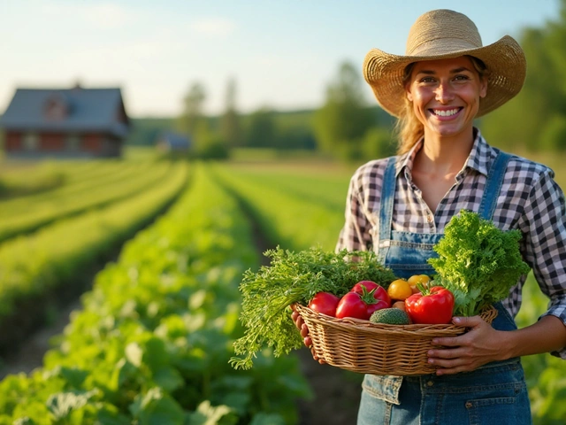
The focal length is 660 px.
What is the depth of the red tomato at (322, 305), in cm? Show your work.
Edge pixels: (311, 299), (337, 306)
True size ≈ 8.8 cm
Size in pixels = √((337 − 311)² + (306 − 299)²) = 27 px
Depth = focal length × true size / size in pixels = 660 × 8.8 / 27 = 215.1 cm
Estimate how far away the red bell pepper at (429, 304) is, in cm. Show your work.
Edge pixels: (404, 304), (454, 304)
True size ≈ 14.8 cm
Size in pixels = 454 − 404 = 50 px
Depth = focal length × true size / size in pixels = 660 × 14.8 / 50 = 195.4 cm
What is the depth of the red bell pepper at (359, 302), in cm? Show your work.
Edge pixels: (335, 312), (389, 306)
True size ≈ 17.1 cm
Size in pixels = √((389 − 335)² + (312 − 306)²) = 54 px
Depth = focal length × true size / size in pixels = 660 × 17.1 / 54 = 209.0 cm
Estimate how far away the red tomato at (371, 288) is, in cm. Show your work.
Edge pixels: (351, 288), (391, 303)
True size ≈ 13.8 cm
Size in pixels = √((391 − 351)² + (303 − 288)²) = 43 px
Depth = focal length × true size / size in pixels = 660 × 13.8 / 43 = 211.8 cm
